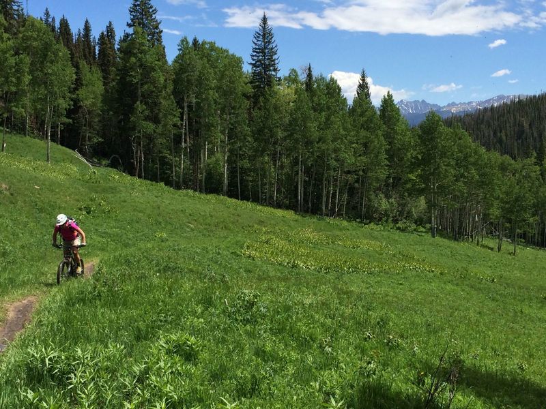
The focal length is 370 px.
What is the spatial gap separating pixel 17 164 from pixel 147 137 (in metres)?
28.7

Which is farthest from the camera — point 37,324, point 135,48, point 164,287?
point 135,48

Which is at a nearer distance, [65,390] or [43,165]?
[65,390]

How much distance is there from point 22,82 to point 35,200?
32.3 metres

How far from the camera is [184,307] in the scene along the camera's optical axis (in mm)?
8867

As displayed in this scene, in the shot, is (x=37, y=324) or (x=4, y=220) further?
(x=4, y=220)

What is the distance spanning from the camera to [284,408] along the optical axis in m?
5.18

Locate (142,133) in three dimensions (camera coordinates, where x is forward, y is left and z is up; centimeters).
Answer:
(5175, 1805, 985)

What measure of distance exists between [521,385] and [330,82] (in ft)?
200

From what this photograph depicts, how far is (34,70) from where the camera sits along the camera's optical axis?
170 feet

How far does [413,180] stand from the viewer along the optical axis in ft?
201

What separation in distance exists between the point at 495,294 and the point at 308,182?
47951 mm

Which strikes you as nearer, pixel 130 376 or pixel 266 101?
pixel 130 376

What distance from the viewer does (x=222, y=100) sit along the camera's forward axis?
176 feet

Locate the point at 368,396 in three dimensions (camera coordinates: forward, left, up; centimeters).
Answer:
(599, -152, -307)

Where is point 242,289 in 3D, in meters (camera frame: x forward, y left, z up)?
(11.72, 0.95, -2.66)

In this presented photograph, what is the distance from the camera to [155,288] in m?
10.2

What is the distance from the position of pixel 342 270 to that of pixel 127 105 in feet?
154

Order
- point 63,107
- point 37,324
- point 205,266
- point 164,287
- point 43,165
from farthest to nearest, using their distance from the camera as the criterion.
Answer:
point 63,107, point 43,165, point 205,266, point 164,287, point 37,324

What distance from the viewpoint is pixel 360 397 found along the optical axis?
591 centimetres

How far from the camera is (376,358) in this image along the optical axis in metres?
7.88

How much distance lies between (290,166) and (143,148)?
25436 mm

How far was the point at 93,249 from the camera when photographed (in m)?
19.0
